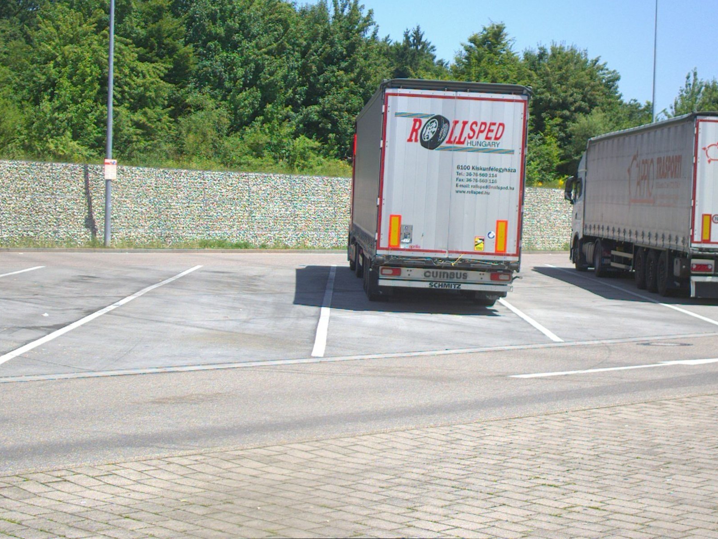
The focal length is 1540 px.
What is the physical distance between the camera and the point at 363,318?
81.4ft

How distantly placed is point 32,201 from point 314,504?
3988 centimetres

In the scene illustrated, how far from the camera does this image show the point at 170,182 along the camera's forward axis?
50.4m

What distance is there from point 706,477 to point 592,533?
1920 mm

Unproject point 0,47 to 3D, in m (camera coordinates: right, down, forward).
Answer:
(-12.17, -7.46, 52.10)

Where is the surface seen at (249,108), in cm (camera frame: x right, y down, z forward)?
(-404, -591, 5663)

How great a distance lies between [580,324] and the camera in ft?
83.9

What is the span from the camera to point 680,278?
113 feet

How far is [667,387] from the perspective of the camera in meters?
15.3

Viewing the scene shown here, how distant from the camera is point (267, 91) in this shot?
187 feet

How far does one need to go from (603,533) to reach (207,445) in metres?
4.00

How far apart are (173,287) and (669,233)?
11847mm

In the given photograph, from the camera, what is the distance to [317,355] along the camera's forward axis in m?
19.1

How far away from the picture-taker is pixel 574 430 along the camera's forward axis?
11.1m

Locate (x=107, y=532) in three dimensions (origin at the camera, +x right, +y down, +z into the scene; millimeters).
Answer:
(-1170, 1210, 7140)

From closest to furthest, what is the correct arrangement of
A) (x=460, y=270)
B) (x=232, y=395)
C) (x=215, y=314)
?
1. (x=232, y=395)
2. (x=215, y=314)
3. (x=460, y=270)

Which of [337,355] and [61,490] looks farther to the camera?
[337,355]

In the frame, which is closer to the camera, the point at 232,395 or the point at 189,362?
the point at 232,395

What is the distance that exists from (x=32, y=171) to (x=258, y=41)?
13422mm

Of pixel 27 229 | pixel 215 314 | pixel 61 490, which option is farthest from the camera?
pixel 27 229

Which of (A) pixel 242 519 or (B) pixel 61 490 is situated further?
(B) pixel 61 490

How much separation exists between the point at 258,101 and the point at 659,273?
924 inches

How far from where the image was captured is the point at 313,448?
31.6 ft
